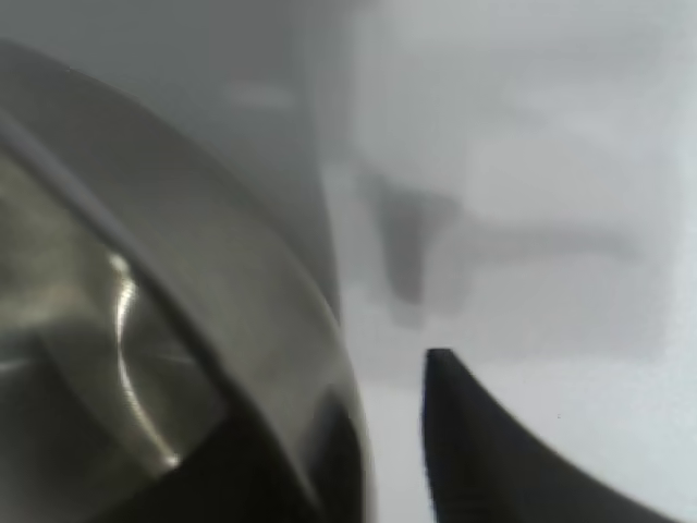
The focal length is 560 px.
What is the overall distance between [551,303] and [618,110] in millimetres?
48

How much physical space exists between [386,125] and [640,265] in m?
0.070

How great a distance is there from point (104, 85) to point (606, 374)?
15.2 cm

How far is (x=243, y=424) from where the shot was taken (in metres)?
0.088

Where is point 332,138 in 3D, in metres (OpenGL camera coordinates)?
(-0.005, 0.028, -0.144)

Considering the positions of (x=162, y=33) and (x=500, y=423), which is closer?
(x=500, y=423)

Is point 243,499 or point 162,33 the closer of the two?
point 243,499

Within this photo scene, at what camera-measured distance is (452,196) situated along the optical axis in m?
0.141

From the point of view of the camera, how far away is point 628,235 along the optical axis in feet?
0.442

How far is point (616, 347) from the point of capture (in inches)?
5.56

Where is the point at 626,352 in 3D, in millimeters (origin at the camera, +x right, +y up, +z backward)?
(69, -26, -141)

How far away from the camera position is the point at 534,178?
0.446 feet

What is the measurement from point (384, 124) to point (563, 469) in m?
0.091

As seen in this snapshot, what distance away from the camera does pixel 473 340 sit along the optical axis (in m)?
0.148

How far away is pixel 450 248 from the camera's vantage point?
0.144m

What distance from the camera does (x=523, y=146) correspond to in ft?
0.443

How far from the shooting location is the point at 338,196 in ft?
0.481

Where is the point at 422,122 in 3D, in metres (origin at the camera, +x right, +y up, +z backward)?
(0.017, 0.031, -0.138)

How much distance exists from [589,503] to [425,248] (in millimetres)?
85

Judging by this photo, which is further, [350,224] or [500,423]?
[350,224]

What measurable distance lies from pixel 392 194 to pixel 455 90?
29mm
